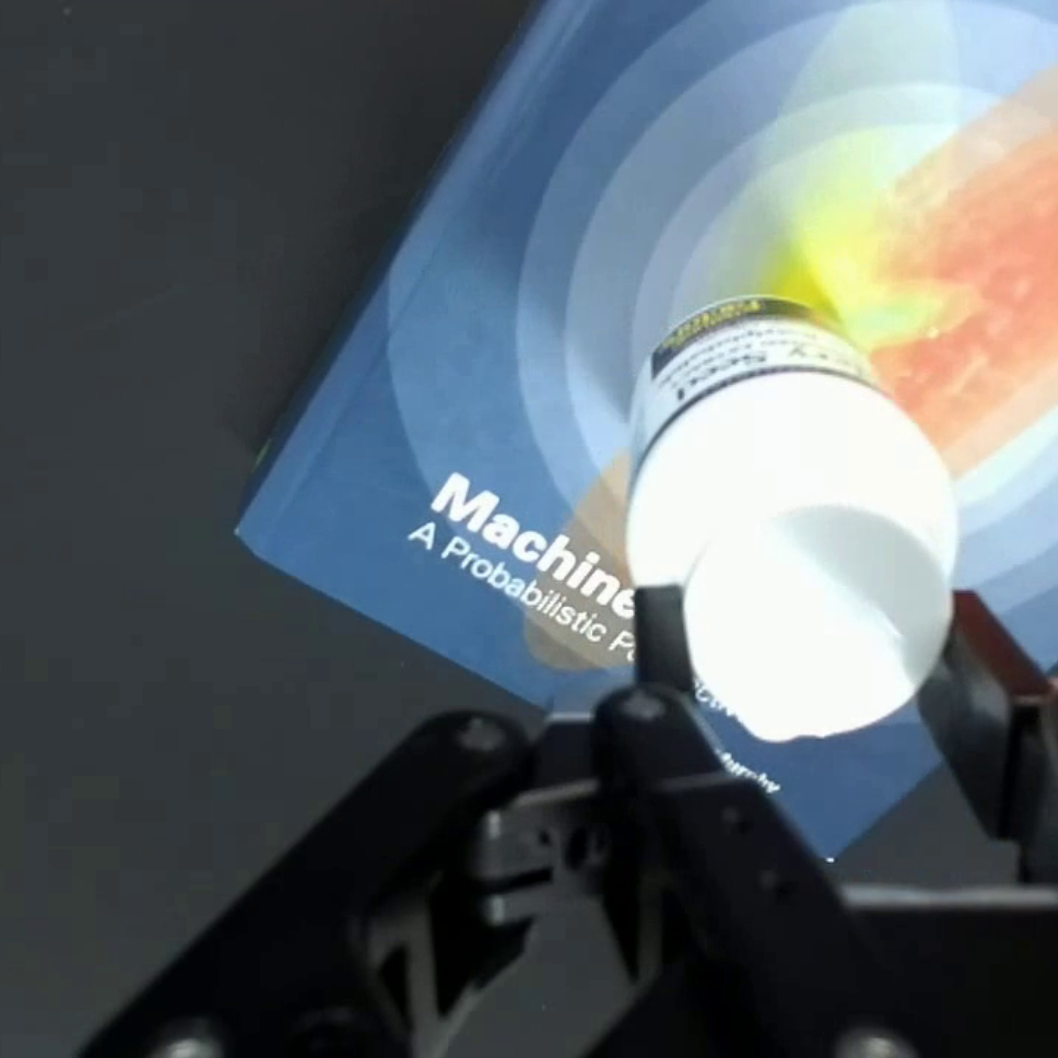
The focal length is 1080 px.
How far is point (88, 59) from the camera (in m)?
0.264
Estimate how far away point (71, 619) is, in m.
0.353
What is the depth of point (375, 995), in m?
0.086
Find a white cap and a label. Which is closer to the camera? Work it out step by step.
White cap: pixel (826, 631), depth ~ 16.2 cm
Label: pixel (754, 350), depth ~ 18.7 cm
Compare the depths: 16.2 < 18.7
Closer to the camera: white cap
